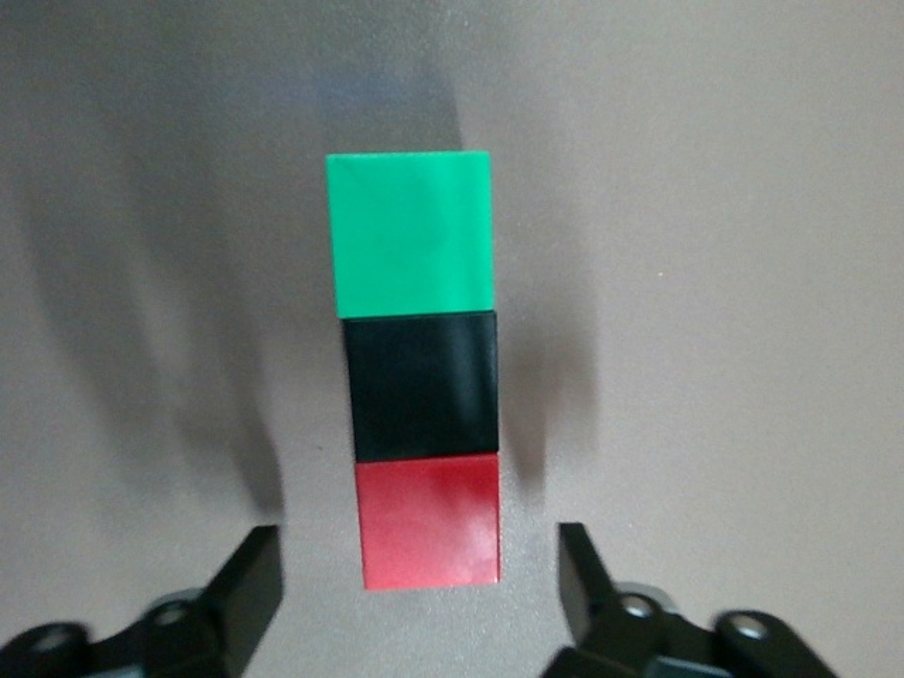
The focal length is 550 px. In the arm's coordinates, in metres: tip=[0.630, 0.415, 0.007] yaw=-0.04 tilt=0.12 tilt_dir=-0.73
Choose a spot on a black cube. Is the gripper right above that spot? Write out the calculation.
Black cube: pixel (424, 386)
Where the gripper would land: (418, 525)
Offset right in the image ≈ 0.001 m
Offset up in the image ≈ 0.057 m
Image right, in the arm's axes = (cos(yaw), sin(yaw)) = (cos(-0.04), sin(-0.04)) = (0.999, -0.040)
Image up, in the arm's axes = (-sin(yaw), cos(yaw)) = (0.040, 0.999)
Move = offset right · image right + offset up · image up = 0.001 · (0.999, -0.040) + 0.057 · (0.040, 0.999) = (0.003, 0.057) m
New position = tip + move = (0.630, 0.415) + (0.003, 0.057) = (0.633, 0.472) m
Length of the move = √(0.003² + 0.057²) = 0.057 m
Lined up (within 0.02 m)? 0.057 ≥ 0.02, so no
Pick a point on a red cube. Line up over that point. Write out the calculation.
Red cube: pixel (428, 520)
Where the gripper would land: (418, 525)
Offset right in the image ≈ 0.001 m
Offset up in the image ≈ 0.024 m
Image right, in the arm's axes = (cos(yaw), sin(yaw)) = (cos(-0.04), sin(-0.04)) = (0.999, -0.040)
Image up, in the arm's axes = (-sin(yaw), cos(yaw)) = (0.040, 0.999)
Move = offset right · image right + offset up · image up = 0.001 · (0.999, -0.040) + 0.024 · (0.040, 0.999) = (0.002, 0.024) m
New position = tip + move = (0.630, 0.415) + (0.002, 0.024) = (0.632, 0.439) m
Length of the move = √(0.002² + 0.024²) = 0.024 m
Lined up to begin with (within 0.02 m)? 0.024 ≥ 0.02, so no
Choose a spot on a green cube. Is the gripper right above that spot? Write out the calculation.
Green cube: pixel (410, 235)
Where the gripper would land: (418, 525)
Offset right in the image ≈ -0.002 m
Offset up in the image ≈ 0.089 m
Image right, in the arm's axes = (cos(yaw), sin(yaw)) = (cos(-0.04), sin(-0.04)) = (0.999, -0.040)
Image up, in the arm's axes = (-sin(yaw), cos(yaw)) = (0.040, 0.999)
Move = offset right · image right + offset up · image up = -0.002 · (0.999, -0.040) + 0.089 · (0.040, 0.999) = (0.002, 0.089) m
New position = tip + move = (0.630, 0.415) + (0.002, 0.089) = (0.632, 0.504) m
Length of the move = √(0.002² + 0.089²) = 0.089 m
Lined up (within 0.02 m)? 0.089 ≥ 0.02, so no
